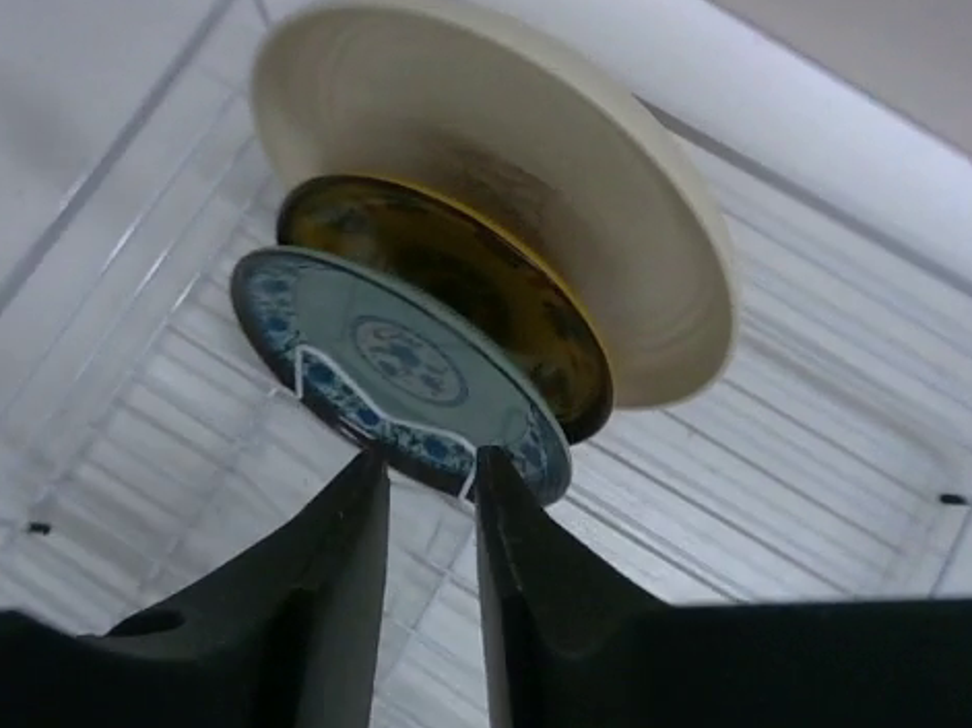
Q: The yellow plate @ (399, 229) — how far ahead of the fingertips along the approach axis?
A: 5.8 inches
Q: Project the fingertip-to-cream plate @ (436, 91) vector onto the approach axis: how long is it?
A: 6.5 inches
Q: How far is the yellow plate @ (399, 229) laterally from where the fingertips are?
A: Left 0.6 inches
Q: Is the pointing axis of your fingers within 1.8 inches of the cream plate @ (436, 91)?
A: Yep
